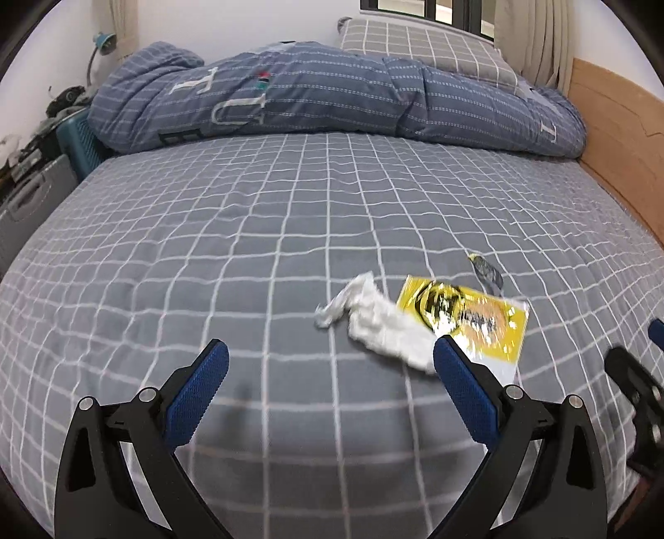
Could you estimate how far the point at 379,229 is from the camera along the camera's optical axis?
0.28 m

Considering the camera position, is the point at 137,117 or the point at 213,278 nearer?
the point at 213,278

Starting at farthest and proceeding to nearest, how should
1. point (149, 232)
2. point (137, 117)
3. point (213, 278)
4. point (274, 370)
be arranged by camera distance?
point (137, 117), point (149, 232), point (213, 278), point (274, 370)

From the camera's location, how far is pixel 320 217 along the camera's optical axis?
298 mm

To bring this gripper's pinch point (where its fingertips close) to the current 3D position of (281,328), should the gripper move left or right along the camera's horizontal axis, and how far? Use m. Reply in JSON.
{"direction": "left", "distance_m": 0.036}

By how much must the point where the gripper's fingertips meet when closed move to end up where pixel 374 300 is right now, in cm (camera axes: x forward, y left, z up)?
(4.4, -3.2, 1.5)

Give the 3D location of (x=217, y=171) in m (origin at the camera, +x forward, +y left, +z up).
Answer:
(0.422, 0.210, 0.189)

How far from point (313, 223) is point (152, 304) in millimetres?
195

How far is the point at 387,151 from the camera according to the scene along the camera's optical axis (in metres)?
0.50

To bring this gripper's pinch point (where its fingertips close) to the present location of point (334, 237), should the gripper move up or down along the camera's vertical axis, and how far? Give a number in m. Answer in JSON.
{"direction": "up", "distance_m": 0.072}

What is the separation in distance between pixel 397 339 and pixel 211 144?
65.2 cm

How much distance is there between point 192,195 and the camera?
1.175 feet

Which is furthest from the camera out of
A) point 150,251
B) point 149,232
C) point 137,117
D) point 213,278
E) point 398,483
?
point 137,117

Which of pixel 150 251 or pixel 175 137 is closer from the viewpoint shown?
pixel 150 251

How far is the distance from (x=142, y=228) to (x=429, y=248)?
0.38 m

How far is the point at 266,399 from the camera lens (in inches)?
5.91

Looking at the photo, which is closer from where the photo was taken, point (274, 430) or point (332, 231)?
point (274, 430)

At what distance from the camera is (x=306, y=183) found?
14.57 inches

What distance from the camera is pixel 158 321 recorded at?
184 millimetres

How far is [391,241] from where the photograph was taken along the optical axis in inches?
10.34

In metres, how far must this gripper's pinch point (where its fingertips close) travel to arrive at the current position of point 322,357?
0.05

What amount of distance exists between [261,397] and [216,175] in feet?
1.31

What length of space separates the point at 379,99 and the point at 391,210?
37.2 cm

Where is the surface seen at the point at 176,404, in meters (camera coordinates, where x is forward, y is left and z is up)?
(0.063, 0.049, -0.043)

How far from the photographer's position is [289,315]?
197 mm

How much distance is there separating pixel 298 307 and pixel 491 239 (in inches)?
9.96

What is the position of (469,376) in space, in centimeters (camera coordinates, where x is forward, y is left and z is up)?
(7.7, -5.1, -3.8)
